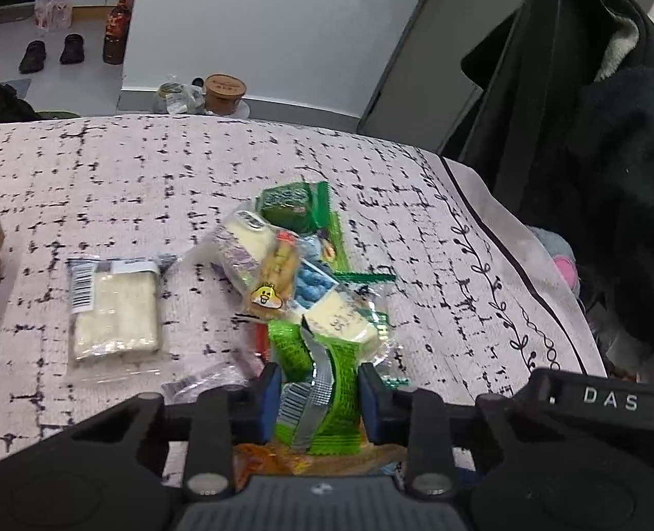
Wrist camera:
> How much farther off is pixel column 176, row 203 than the green packet located at column 325, row 390?
(1) 0.14 m
(2) 0.26 m
(1) 0.14 m
> What's the distance from my viewpoint to pixel column 606, row 213?
(1) 0.30 m
(2) 0.18 m
(1) 0.30 m
> Straight-line distance, the green packet located at column 325, row 390 to pixel column 366, row 132?
(1) 11.19 m
(2) 1.44 m
(3) 5.65 m
(4) 2.85 m
(2) 1.44 m
> Estimate the camera's range to pixel column 490, row 383.
(1) 0.12 m
(2) 0.17 m
(3) 0.25 m
(3) 0.25 m
